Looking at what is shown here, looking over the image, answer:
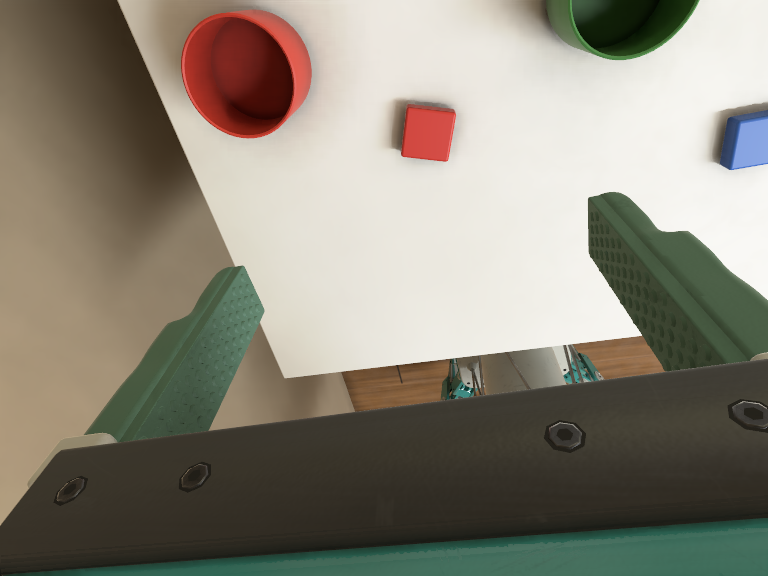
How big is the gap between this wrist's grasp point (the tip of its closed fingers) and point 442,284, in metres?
0.251

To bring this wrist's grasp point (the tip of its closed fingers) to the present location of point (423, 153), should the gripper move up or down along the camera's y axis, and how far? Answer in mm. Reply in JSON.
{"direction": "up", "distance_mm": 85}

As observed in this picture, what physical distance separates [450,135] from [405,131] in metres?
0.031

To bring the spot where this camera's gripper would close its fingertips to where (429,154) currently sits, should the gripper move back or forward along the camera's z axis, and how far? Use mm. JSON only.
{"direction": "forward", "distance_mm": 173}

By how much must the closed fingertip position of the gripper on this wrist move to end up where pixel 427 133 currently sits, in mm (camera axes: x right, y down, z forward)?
(21, -97, 165)

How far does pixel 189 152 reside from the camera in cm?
34.9

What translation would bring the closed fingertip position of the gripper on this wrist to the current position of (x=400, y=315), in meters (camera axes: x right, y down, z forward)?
(0.006, 0.035, 0.268)

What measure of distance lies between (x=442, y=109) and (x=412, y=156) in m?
0.037

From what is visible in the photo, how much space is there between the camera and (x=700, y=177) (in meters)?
0.337

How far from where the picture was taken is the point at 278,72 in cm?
30.6

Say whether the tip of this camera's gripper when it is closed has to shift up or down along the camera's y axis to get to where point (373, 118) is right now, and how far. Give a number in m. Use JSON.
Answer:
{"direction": "up", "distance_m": 0.111}

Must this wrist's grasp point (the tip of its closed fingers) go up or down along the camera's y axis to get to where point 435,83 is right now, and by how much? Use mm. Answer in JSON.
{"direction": "up", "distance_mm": 129}

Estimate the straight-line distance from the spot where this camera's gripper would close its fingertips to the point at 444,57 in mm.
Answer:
210

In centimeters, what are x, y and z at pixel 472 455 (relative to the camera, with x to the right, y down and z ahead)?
(1.1, 2.1, 5.7)

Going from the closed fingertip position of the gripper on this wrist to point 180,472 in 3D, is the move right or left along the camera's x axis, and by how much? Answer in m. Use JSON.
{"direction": "left", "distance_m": 0.038}

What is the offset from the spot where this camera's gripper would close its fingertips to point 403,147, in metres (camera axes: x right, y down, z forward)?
(0.005, -0.089, 0.171)

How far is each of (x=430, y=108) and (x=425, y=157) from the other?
3.2 cm

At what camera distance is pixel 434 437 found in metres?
0.061

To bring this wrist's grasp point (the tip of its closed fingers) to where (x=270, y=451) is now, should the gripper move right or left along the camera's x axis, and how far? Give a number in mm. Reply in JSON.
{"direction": "left", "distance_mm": 25}

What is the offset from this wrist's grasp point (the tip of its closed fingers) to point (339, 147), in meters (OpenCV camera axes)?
(-0.042, -0.094, 0.188)
